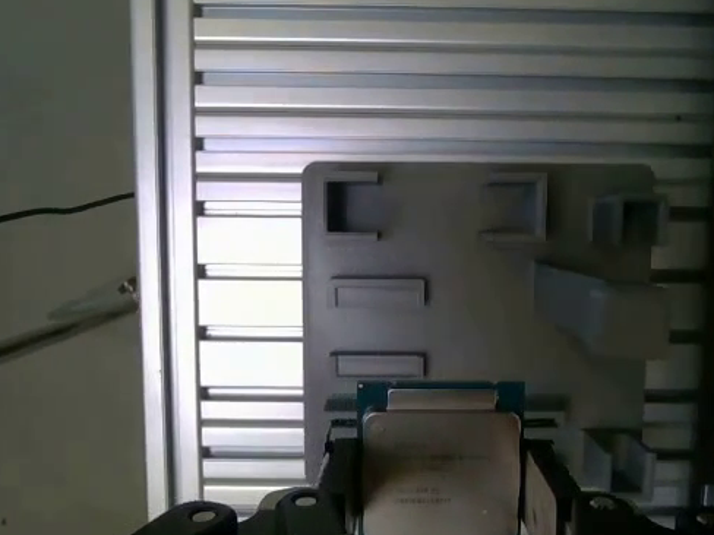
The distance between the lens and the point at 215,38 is 0.361 metres.
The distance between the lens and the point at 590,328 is 0.232 metres.
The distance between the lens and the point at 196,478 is 0.382 metres.
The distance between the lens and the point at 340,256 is 0.359 metres.
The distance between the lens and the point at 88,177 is 1.201 metres.
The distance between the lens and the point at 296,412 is 0.376 metres.
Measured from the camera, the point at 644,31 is 0.344 metres away.
